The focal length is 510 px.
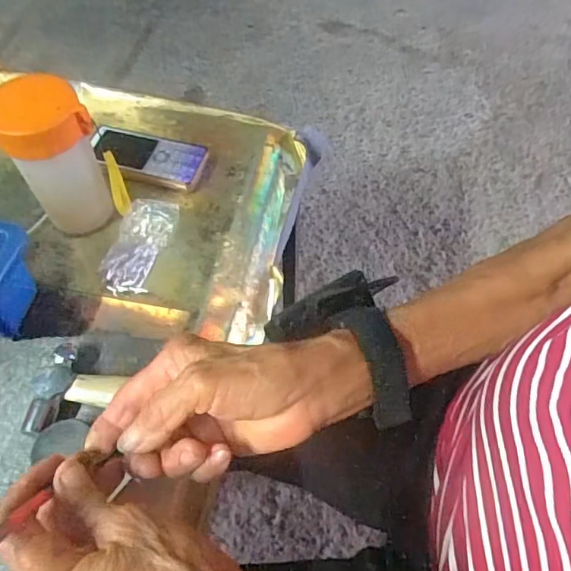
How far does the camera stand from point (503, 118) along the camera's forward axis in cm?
141.4

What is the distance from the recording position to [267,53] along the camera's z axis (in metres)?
1.561

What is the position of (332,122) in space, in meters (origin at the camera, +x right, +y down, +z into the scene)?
(0.127, -0.442, 1.393)

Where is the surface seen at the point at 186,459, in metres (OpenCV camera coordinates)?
(-0.049, 0.086, 0.253)

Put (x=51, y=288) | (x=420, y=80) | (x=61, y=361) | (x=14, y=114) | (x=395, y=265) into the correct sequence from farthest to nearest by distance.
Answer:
1. (x=420, y=80)
2. (x=395, y=265)
3. (x=51, y=288)
4. (x=14, y=114)
5. (x=61, y=361)

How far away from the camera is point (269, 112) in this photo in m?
1.411

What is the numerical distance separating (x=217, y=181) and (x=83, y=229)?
140mm

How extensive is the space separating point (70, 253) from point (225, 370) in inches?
11.80

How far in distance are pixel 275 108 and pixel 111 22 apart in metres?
0.610

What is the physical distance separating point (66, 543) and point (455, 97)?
1.510 m

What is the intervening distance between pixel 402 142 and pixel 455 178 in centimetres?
17.3

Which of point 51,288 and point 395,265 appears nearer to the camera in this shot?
point 51,288

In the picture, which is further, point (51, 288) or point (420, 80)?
point (420, 80)

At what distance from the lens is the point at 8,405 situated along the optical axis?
0.339m

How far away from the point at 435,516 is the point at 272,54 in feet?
4.930

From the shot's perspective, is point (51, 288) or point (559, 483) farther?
point (51, 288)

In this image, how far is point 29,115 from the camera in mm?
384

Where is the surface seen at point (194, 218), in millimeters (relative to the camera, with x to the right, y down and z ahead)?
(-89, -66, 501)

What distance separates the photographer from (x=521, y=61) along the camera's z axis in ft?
5.106

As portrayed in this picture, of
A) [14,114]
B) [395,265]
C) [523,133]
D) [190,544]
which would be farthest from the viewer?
[523,133]

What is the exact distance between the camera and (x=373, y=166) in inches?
51.23

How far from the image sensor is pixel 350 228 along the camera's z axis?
1.200 metres

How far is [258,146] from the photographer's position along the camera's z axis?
558mm
